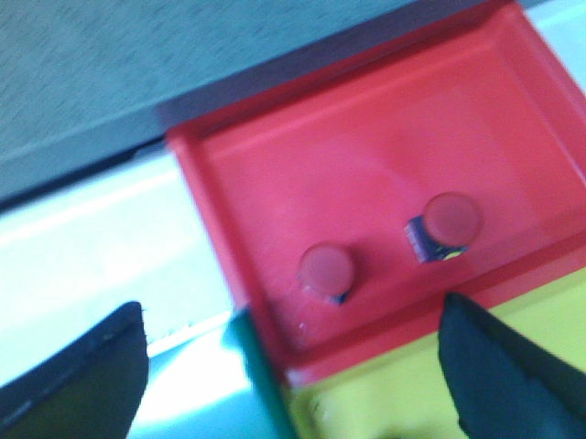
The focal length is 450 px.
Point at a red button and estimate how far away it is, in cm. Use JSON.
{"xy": [452, 217], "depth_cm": 29.8}
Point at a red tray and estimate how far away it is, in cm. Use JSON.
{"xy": [334, 157], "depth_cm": 40.0}
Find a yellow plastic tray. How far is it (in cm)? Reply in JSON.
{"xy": [394, 395], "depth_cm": 34.6}
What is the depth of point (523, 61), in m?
0.395
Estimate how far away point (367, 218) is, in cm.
38.4
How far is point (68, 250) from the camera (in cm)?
39.5
